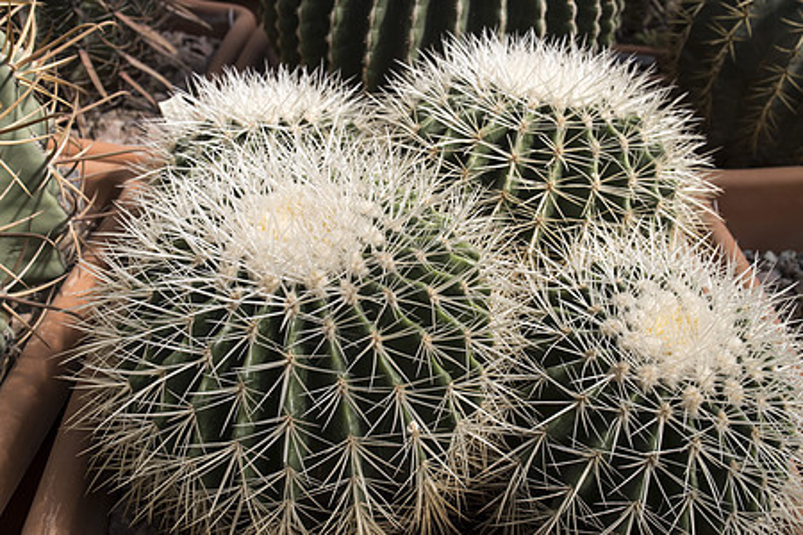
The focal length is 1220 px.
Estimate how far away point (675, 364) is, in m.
0.732
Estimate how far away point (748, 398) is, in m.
0.740
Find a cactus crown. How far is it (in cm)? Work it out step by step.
Pixel: (552, 134)
Edges: (391, 84), (709, 188)
Span in the image = √((709 - 391)² + (188 - 84)²) = 335 px
Real span ≈ 24.0 cm
Distance from the camera = focal length · real span / span in the image = 1220 · 24.0 / 335 = 87.4 cm
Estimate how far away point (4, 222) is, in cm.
82.5
